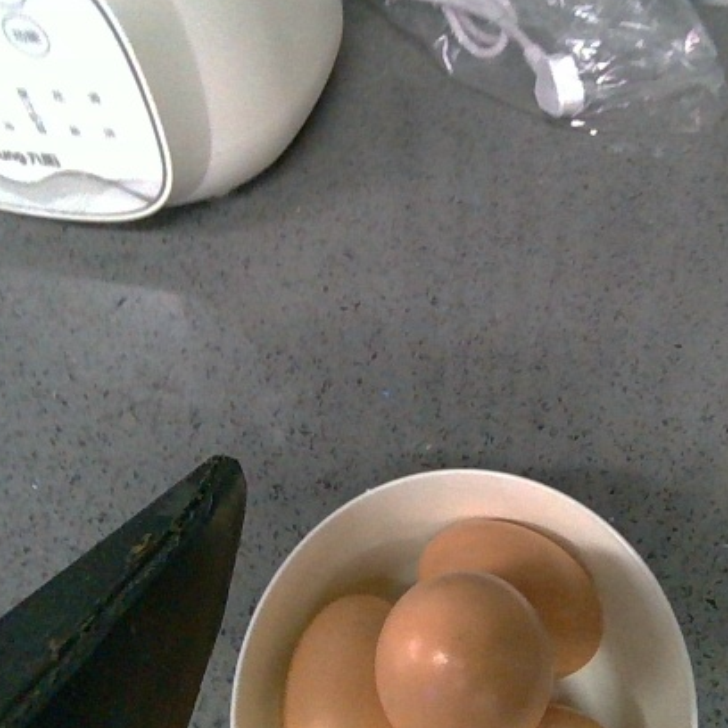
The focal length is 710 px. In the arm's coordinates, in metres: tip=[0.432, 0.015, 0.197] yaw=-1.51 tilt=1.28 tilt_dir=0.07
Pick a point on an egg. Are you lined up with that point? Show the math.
Egg: at (463, 666)
Spot straight below the gripper: (508, 649)
Error right in the image ≈ -0.010 m
Error up in the image ≈ -0.003 m
Image right, in the arm's axes = (cos(yaw), sin(yaw)) = (cos(-1.51), sin(-1.51)) = (0.061, -0.998)
Image up, in the arm's axes = (-sin(yaw), cos(yaw)) = (0.998, 0.061)
Move = error right × image right + error up × image up = -0.010 × (0.061, -0.998) + (-0.003) × (0.998, 0.061) = (-0.004, 0.010) m
New position = tip + move = (0.432, 0.015) + (-0.004, 0.010) = (0.428, 0.025) m
Distance to move = √((-0.004)² + 0.010²) = 0.011 m
Lined up (within 0.02 m)? 0.011 < 0.02, so yes
